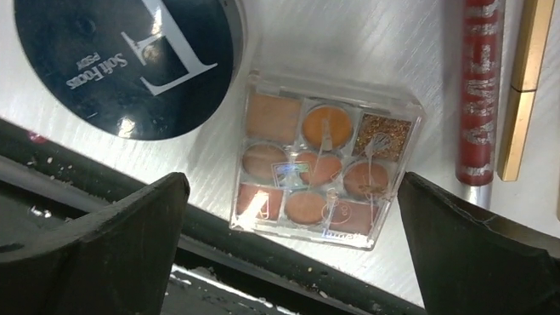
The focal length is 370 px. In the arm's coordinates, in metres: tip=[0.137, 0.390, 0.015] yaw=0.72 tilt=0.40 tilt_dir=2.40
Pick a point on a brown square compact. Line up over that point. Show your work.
Brown square compact: pixel (330, 134)
Going straight down, the gripper lands at: (291, 174)
Gap right in the image ≈ 0.015 m
Gap up in the image ≈ 0.020 m
Image right, in the arm's axes = (cos(yaw), sin(yaw)) = (cos(0.72), sin(0.72)) = (0.752, 0.659)
Image up, in the arm's axes = (-sin(yaw), cos(yaw)) = (-0.659, 0.752)
Move = gap right × image right + gap up × image up = 0.015 × (0.752, 0.659) + 0.020 × (-0.659, 0.752) = (-0.002, 0.025) m
Goal = tip + move = (0.137, 0.390) + (-0.002, 0.025) = (0.135, 0.415) m
Length of the move = √((-0.002)² + 0.025²) = 0.025 m
Lined up to begin with (within 0.02 m)? 0.025 ≥ 0.02, so no
